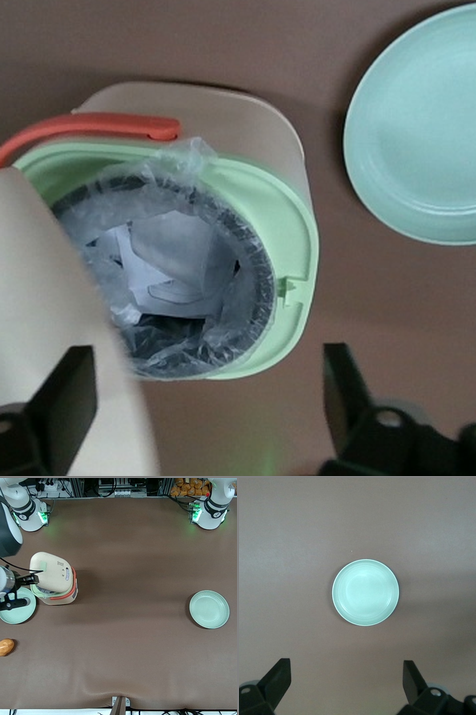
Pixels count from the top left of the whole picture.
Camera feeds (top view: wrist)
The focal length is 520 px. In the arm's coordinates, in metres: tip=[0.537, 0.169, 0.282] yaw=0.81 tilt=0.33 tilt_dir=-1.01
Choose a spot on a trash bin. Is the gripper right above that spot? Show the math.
Trash bin: pixel (168, 272)
Where the gripper would land: (248, 166)
Gap right in the picture ≈ -0.048 m
Gap up in the picture ≈ -0.070 m
Picture right, in the arm's axes = (cos(yaw), sin(yaw)) = (cos(0.81), sin(0.81)) = (0.689, 0.724)
Picture up, in the arm's axes = (-sin(yaw), cos(yaw)) = (-0.724, 0.689)
Move = gap right · picture right + gap up · picture up = -0.048 · (0.689, 0.724) + (-0.070) · (-0.724, 0.689) = (0.018, -0.083) m
Target = tip + move = (0.537, 0.169) + (0.018, -0.083) = (0.555, 0.086) m
Length of the move = √(0.018² + (-0.083)²) = 0.085 m
Lined up (within 0.02 m)? 0.085 ≥ 0.02, so no
